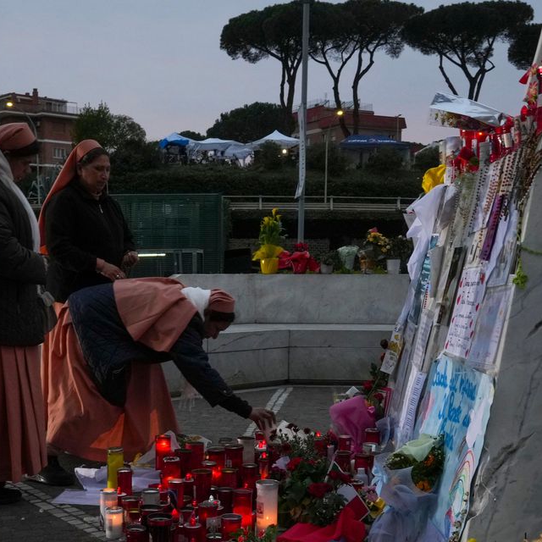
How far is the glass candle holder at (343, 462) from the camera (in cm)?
418.4
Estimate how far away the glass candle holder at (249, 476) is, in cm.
403.5
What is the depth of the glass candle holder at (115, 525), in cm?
387.5
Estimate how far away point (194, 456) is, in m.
4.246
